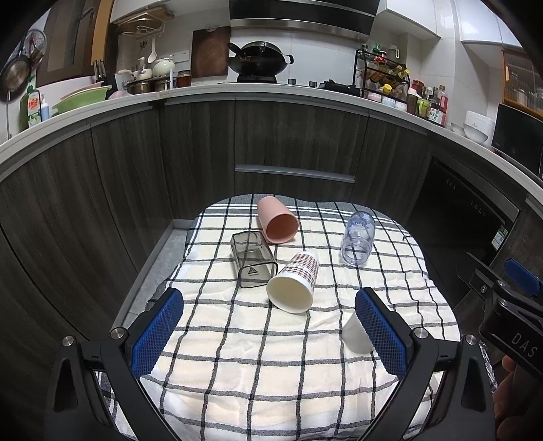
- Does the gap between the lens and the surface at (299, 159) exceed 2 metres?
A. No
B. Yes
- A
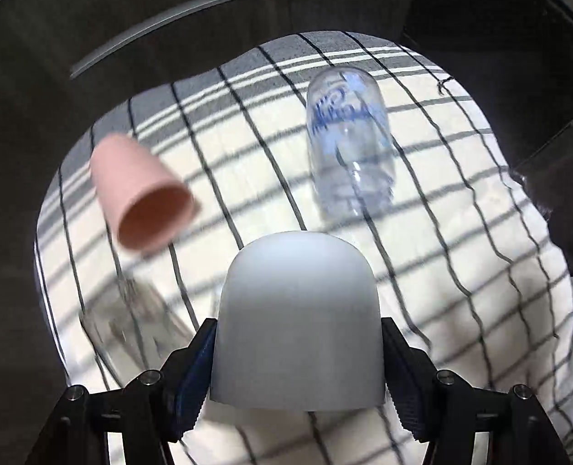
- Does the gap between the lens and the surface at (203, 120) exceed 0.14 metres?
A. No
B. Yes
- B
